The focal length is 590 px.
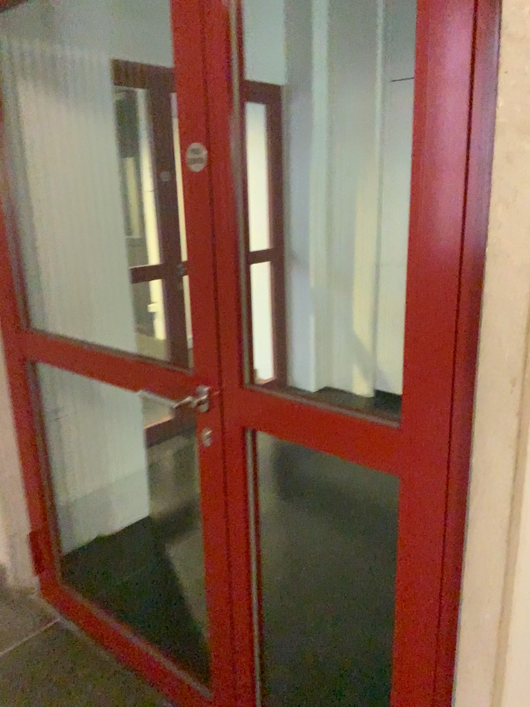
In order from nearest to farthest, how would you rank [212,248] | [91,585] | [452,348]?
[452,348]
[212,248]
[91,585]

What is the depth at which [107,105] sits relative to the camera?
2404 millimetres

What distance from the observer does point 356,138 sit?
12.9 feet

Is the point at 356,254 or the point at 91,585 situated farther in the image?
the point at 356,254

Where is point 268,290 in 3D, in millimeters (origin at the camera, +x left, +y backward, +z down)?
(-29, -4395, -417)

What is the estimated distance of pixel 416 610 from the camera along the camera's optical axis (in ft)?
3.63

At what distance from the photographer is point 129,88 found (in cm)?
266

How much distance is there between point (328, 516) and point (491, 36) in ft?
7.70

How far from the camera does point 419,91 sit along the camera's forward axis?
896 millimetres

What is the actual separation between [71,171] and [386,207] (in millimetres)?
2265

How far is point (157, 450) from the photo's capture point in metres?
3.05

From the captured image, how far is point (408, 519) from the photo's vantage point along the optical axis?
109 cm

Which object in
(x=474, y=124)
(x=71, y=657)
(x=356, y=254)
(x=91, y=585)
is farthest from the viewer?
(x=356, y=254)

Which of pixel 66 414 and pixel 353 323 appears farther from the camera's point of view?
pixel 353 323

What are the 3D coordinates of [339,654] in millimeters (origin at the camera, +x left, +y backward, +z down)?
(-256, -1986, 1045)

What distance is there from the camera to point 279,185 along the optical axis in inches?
164

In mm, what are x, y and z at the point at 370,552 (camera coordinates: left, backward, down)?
(-456, -2523, 888)

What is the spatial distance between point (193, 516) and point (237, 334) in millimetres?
1869

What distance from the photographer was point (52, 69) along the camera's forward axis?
219cm

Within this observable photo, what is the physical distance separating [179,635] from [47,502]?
0.68 meters

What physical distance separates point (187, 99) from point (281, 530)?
203cm

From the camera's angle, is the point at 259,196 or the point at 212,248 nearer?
the point at 212,248

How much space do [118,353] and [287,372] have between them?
3037 millimetres
